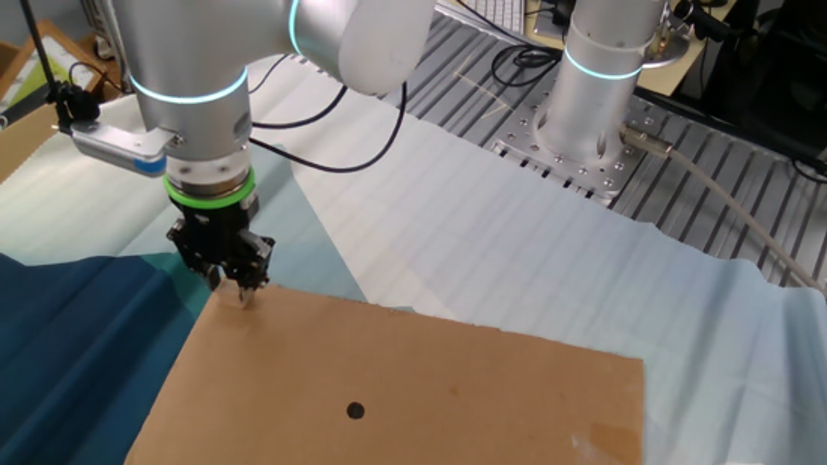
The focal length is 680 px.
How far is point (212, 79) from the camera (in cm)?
59.4
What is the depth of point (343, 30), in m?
0.57
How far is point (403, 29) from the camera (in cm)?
58.3
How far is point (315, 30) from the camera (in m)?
0.58
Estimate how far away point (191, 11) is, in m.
0.54
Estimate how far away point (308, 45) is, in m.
0.60
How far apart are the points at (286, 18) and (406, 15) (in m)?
0.11
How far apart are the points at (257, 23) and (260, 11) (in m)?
0.01
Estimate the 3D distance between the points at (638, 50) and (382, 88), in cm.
51.7
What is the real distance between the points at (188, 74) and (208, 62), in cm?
1.9
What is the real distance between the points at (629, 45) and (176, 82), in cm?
63.5
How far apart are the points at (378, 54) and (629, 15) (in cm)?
49.1
